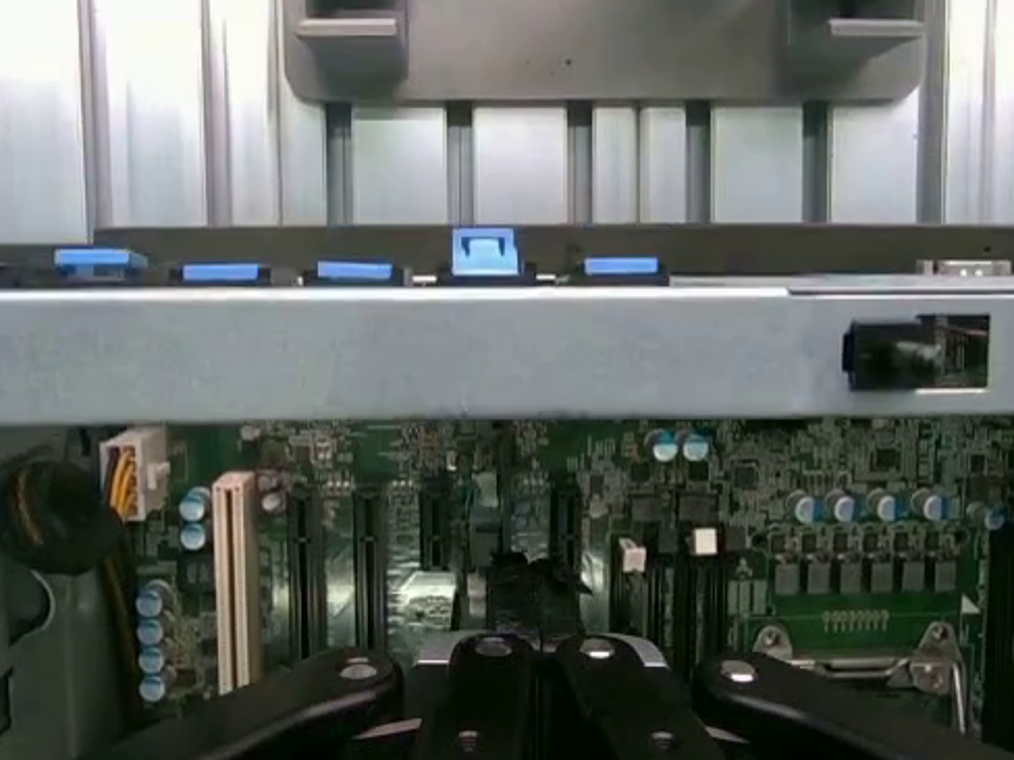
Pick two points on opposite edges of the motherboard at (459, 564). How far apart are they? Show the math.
Actual size ≈ 27.5 cm
Edge pixels: (133, 558), (987, 575)
Apparent size = √((987 - 133)² + (575 - 558)²) = 854 px
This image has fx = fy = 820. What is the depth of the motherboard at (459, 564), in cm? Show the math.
Distance = focal length × actual size / apparent size = 820 × 27.5 / 854 = 26.4 cm
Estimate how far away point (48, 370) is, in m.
0.10
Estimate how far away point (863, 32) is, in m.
0.23
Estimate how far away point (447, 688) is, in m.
0.10
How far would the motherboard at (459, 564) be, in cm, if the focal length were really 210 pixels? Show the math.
Distance = focal length × actual size / apparent size = 210 × 27.5 / 854 = 6.8 cm
